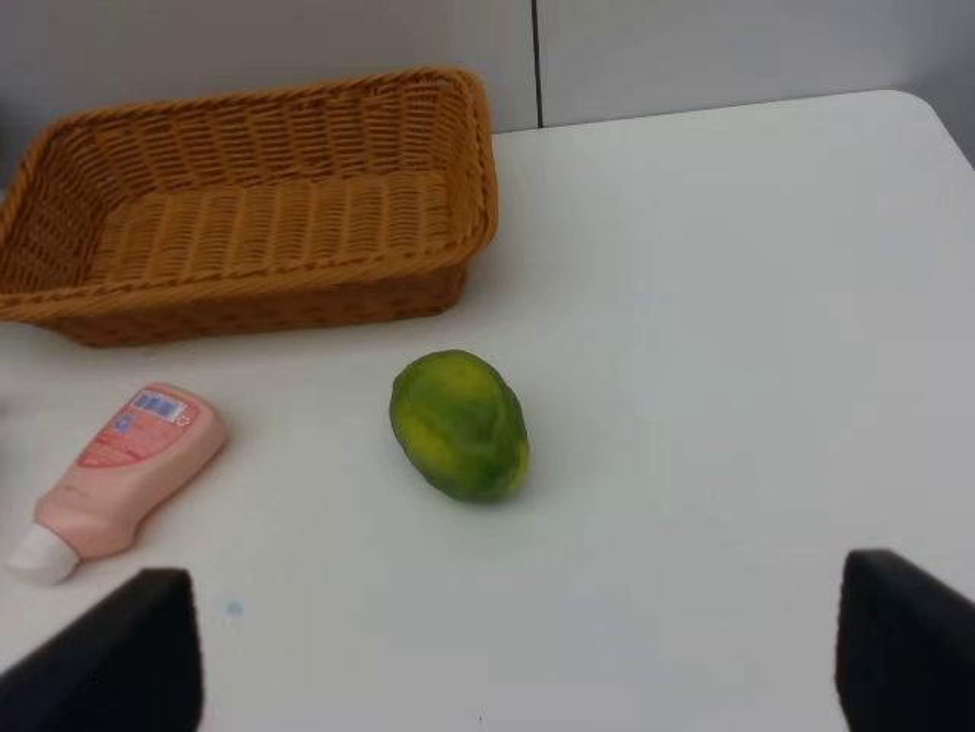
### Pick the farther one: the tan basket or the green fruit. Tell me briefly.
The tan basket, I'd say.

### Please check if the green fruit's width goes beyond 4 cm. True or false?
True.

### Q: distance between the green fruit at pixel (x=459, y=426) and the tan basket at pixel (x=261, y=305)? Tell me briefly.
Best guess: 16.3 cm.

